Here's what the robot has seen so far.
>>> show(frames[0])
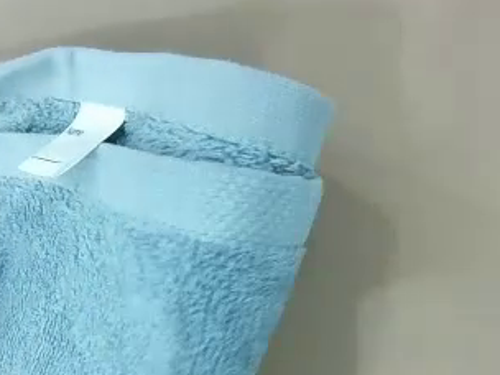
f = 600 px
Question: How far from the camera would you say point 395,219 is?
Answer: 8.1in

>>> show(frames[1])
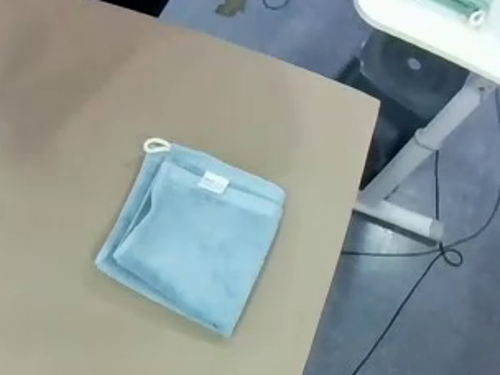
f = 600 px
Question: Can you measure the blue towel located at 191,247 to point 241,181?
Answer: 4.2in

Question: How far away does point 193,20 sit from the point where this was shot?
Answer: 74.6in

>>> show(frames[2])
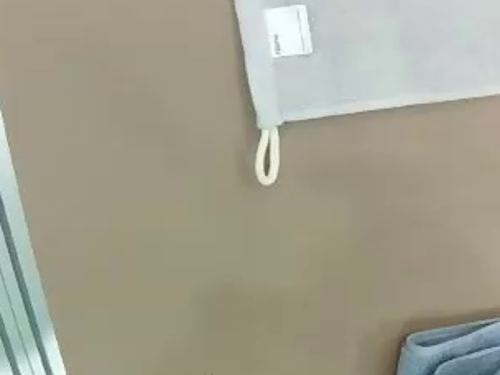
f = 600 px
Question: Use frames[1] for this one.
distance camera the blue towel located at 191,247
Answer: 26.5in

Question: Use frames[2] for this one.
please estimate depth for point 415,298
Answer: 16.6in

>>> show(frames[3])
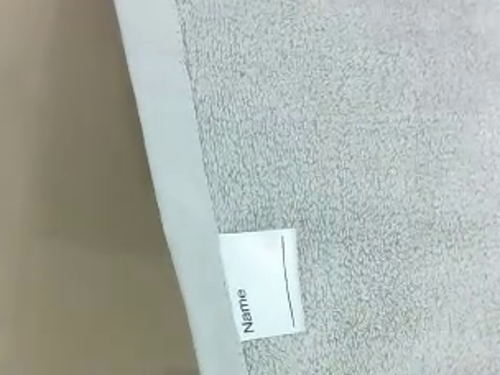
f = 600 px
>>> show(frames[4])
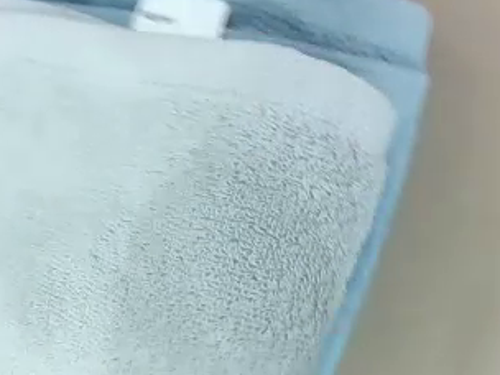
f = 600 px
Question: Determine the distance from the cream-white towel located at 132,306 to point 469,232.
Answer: 5.5in

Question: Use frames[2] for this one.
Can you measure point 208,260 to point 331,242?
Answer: 3.3in

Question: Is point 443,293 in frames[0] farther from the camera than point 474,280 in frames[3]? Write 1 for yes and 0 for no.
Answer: 0

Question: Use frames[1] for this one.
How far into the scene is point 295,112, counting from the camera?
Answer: 31.4in

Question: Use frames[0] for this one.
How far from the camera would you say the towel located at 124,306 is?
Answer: 7.5in

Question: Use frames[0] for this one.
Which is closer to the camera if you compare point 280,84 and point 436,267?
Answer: point 280,84

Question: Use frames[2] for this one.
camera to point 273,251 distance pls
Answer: 15.4in

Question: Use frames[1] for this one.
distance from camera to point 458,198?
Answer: 71.7in

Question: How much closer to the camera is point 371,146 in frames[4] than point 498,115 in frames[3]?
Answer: 1.9in

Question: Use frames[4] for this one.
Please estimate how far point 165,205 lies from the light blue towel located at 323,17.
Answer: 3.3in

